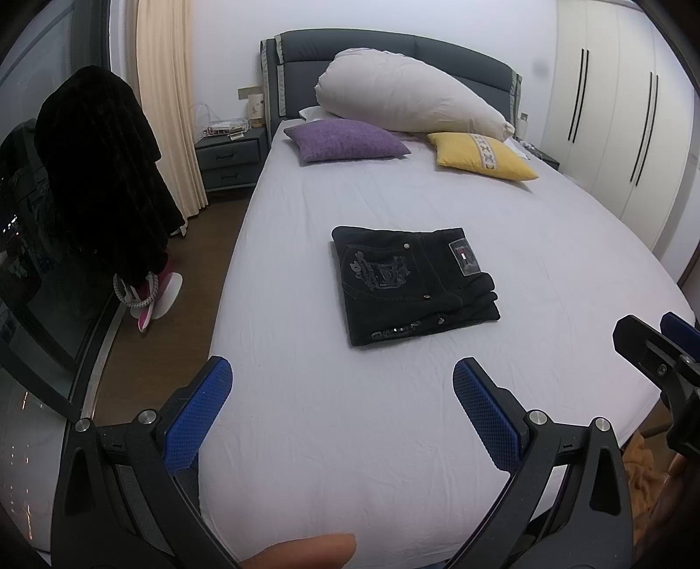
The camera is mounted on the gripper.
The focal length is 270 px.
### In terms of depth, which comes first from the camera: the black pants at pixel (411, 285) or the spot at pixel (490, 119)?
black pants at pixel (411, 285)

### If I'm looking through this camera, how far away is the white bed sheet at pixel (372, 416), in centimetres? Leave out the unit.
30.7

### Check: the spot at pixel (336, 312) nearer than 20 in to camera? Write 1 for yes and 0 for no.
1

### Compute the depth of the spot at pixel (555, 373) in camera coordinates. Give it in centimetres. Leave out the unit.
33.9

